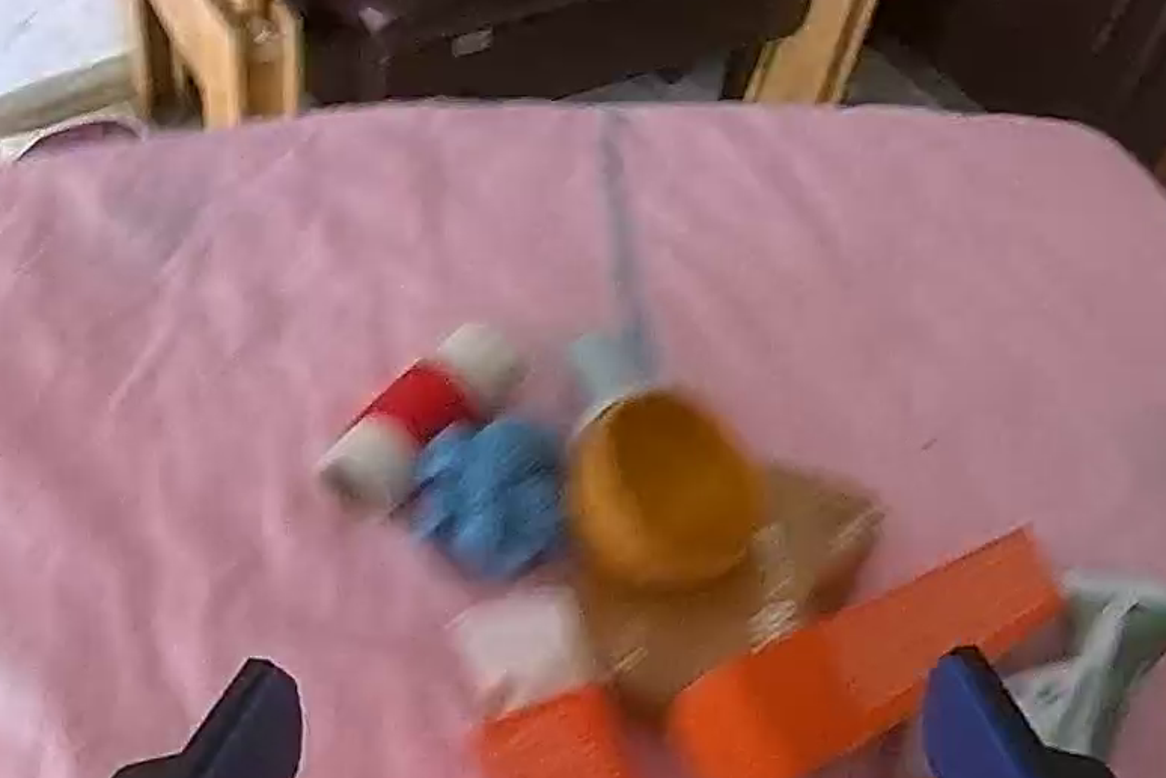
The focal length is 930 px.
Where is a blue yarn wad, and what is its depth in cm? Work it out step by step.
Location: (487, 486)
Edges: (483, 425), (491, 579)
Apparent size = √((491 - 483)² + (579 - 425)²) = 154 px
Actual size ≈ 3.4 cm
Distance from the camera = focal length · actual size / apparent size = 930 · 3.4 / 154 = 20.5 cm
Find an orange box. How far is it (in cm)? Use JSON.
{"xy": [821, 691], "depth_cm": 15.5}
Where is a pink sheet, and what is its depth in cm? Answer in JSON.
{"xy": [17, 499], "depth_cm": 19.0}
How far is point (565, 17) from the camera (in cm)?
107.3
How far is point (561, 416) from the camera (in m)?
0.245
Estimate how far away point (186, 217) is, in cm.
25.7
